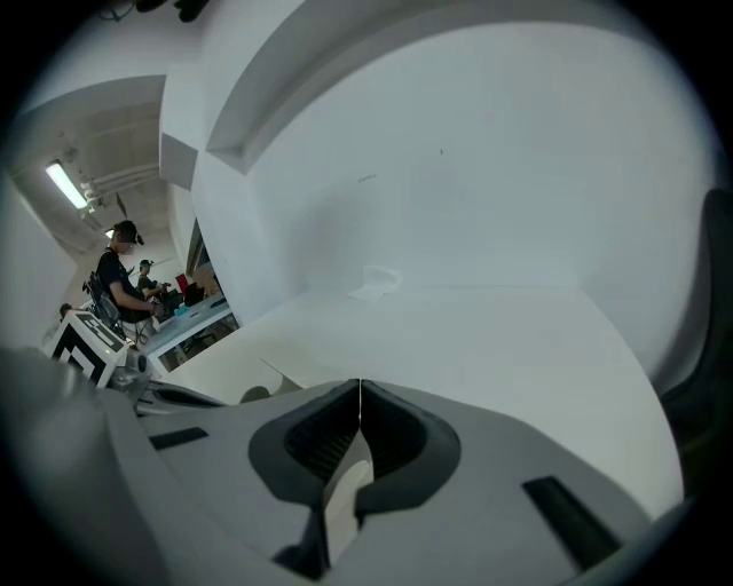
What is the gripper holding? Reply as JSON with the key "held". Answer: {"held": "a thin, flat, whitish object"}
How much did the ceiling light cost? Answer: The photo can't show what the ceiling light cost.
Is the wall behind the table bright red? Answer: No, the wall behind the table is white.
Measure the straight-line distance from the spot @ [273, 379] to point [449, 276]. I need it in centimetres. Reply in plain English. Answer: Straight-line distance, the spot @ [273, 379] to point [449, 276]: 39.9 cm.
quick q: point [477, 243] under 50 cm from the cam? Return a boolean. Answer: true
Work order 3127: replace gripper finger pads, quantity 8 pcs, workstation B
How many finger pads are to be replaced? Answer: 8 pcs
